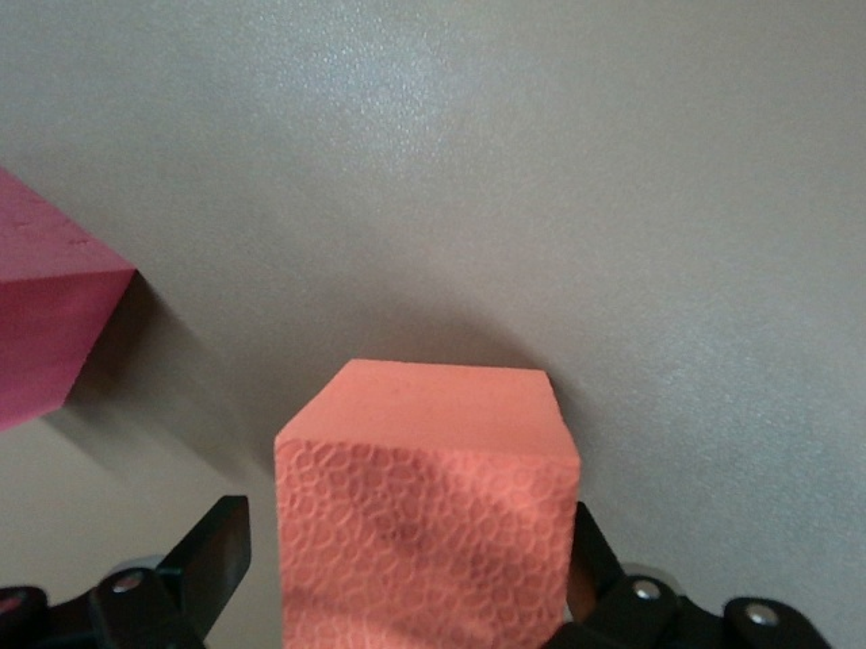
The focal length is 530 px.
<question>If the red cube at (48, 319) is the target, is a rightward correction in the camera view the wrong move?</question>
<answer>Yes</answer>
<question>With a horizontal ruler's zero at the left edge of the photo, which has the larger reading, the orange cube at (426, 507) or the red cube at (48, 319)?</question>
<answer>The orange cube</answer>
